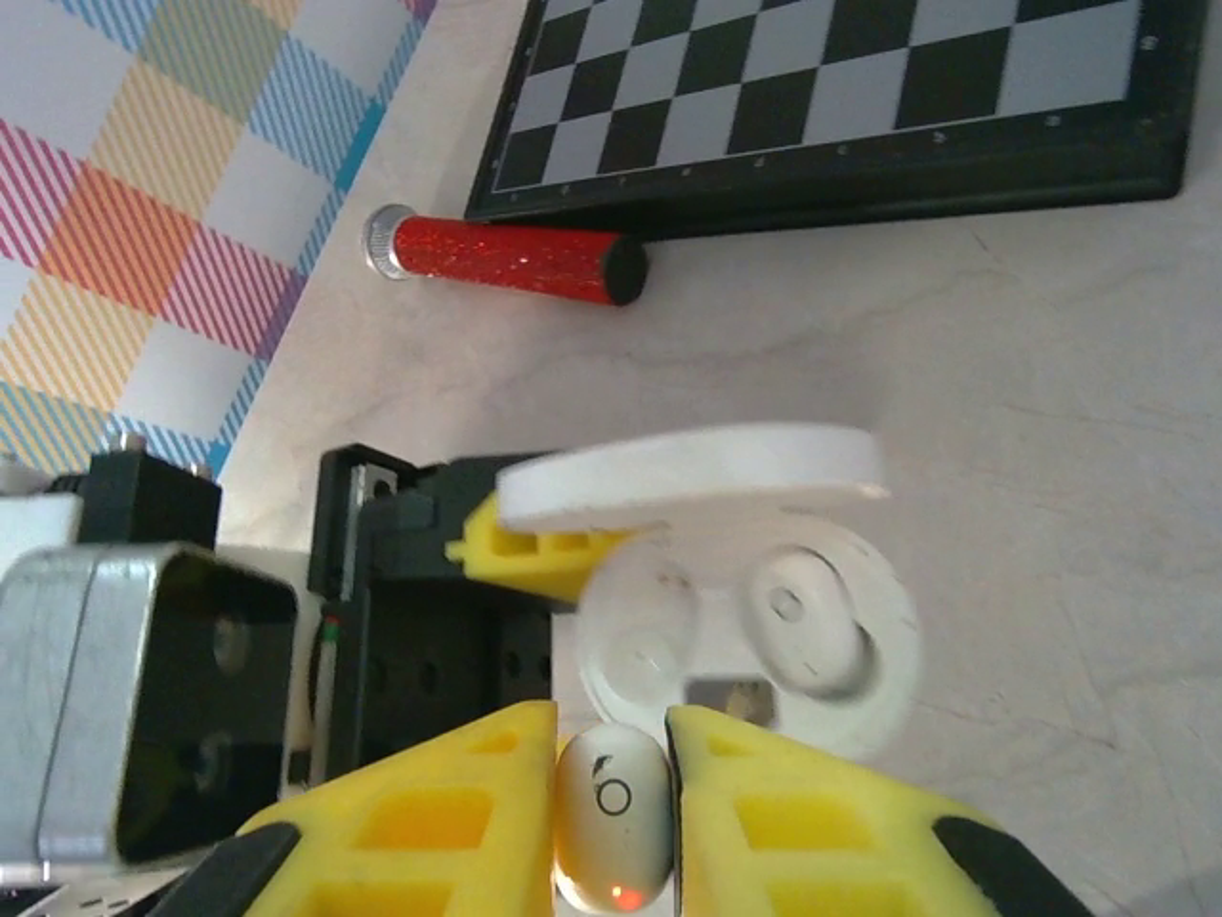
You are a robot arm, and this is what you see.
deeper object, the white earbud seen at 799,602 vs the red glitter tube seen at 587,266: the red glitter tube
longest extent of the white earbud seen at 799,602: 2 centimetres
